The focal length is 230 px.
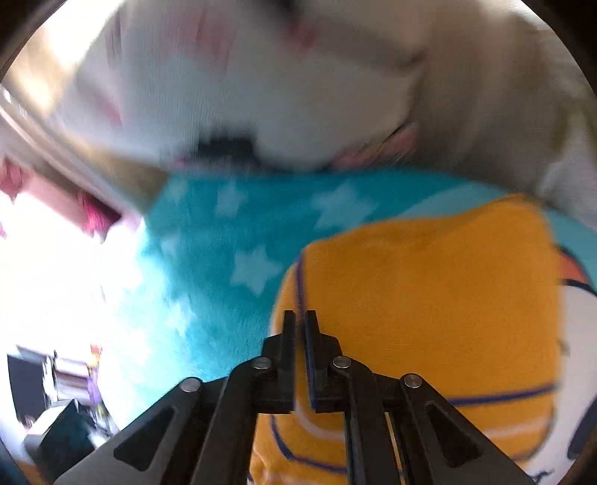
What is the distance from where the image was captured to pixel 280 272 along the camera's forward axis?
0.686 ft

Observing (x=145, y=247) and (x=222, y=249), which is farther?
(x=145, y=247)

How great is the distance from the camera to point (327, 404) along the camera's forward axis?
0.07 metres

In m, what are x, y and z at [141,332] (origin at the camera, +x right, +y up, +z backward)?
(-0.221, -0.110, -0.263)

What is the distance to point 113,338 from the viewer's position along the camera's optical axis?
0.956ft

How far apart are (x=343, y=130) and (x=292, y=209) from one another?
9.7cm

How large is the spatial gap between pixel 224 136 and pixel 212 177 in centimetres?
16.7

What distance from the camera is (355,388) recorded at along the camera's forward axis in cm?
6.4

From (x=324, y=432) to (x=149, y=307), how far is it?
0.28m

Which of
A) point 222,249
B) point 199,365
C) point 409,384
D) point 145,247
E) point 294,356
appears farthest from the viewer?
point 145,247

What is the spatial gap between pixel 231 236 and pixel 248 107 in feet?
0.50

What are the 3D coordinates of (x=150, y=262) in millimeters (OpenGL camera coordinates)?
(-221, -10, -300)

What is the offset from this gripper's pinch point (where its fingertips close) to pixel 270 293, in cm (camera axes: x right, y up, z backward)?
(-2.3, 0.3, -7.6)

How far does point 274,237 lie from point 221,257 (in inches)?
2.66

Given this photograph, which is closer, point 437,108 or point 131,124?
point 131,124

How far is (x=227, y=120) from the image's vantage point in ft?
0.44

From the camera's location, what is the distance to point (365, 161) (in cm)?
20.2

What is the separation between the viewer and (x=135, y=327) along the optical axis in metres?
0.27

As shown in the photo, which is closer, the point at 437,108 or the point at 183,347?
the point at 437,108

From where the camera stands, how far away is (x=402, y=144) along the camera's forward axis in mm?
191

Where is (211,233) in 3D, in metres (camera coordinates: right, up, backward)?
(-0.100, 0.027, -0.263)

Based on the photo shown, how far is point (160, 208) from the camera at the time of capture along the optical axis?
34.4 centimetres

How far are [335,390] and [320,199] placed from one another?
178 millimetres

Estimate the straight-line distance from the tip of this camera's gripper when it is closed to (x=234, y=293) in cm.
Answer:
11.1

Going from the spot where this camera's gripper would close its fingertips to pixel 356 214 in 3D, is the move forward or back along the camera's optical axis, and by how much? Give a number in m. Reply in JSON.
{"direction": "forward", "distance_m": 0.067}

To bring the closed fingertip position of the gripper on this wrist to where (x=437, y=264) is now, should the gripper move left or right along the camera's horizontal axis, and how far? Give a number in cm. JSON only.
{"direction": "right", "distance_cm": 9.6}

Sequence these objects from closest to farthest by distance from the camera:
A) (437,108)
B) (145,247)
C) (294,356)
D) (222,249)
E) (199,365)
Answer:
1. (294,356)
2. (437,108)
3. (199,365)
4. (222,249)
5. (145,247)
